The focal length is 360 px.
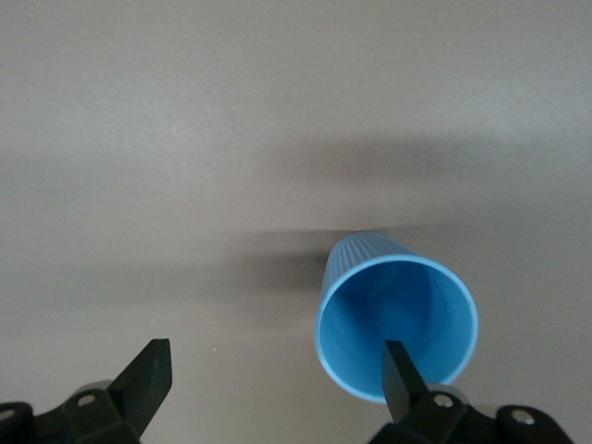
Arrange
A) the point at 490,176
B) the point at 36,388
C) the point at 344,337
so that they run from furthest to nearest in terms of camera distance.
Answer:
the point at 36,388 > the point at 490,176 > the point at 344,337

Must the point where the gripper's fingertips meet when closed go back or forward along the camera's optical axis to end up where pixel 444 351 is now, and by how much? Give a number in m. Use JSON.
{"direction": "forward", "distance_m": 0.031}

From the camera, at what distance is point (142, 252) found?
10.97 inches

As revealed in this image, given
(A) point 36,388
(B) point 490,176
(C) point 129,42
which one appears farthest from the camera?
(A) point 36,388

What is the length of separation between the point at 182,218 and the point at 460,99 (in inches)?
8.82

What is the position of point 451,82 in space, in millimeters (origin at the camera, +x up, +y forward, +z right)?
(103, 256, 110)

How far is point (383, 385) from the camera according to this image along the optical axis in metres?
0.150

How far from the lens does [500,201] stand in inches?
10.84

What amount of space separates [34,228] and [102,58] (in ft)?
0.452

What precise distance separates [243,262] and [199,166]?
80 mm

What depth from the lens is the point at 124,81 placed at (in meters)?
0.252

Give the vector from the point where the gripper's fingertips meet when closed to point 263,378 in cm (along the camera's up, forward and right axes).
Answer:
(-6.8, 14.0, -2.0)

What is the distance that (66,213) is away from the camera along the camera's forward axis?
0.889 ft

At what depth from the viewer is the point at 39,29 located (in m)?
0.244

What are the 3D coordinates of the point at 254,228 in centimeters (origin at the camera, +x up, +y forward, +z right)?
(-0.2, 27.6, -3.4)

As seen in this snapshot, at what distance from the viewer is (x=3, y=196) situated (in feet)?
0.877

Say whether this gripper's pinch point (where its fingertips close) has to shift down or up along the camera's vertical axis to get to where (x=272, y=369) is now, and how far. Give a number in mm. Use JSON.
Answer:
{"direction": "down", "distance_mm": 59}

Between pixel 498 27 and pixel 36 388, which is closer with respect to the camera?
pixel 498 27

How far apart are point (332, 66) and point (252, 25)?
61 mm

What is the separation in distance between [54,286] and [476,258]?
1.109ft

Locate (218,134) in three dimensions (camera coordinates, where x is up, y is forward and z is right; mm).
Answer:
(67, 261, -58)

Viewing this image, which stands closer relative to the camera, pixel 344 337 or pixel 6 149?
pixel 344 337

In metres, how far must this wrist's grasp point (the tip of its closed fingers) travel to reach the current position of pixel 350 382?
0.045

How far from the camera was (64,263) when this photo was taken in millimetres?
279

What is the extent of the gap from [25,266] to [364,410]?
0.304 metres

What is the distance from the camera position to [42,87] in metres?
0.252
